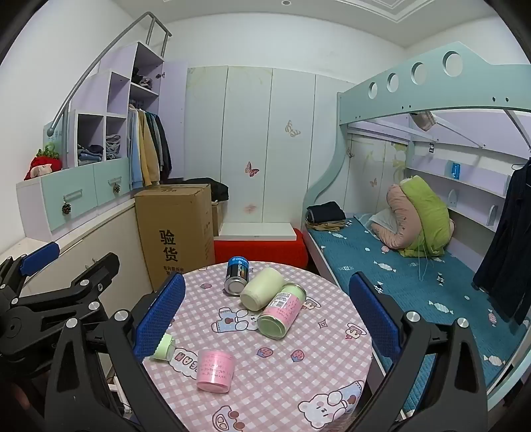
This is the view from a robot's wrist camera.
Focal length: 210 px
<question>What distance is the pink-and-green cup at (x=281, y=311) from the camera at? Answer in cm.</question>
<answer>Close to 39.0 cm.</answer>
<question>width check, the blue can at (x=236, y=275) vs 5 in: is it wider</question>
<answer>no</answer>
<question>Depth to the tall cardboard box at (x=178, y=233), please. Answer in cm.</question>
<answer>I'd say 115.8 cm.</answer>
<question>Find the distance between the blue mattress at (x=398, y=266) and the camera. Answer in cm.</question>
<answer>Depth: 113.0 cm.</answer>
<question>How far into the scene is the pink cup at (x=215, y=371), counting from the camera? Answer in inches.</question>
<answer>9.9 in.</answer>
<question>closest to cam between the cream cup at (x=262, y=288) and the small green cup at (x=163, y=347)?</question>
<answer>The small green cup, by the look of it.</answer>
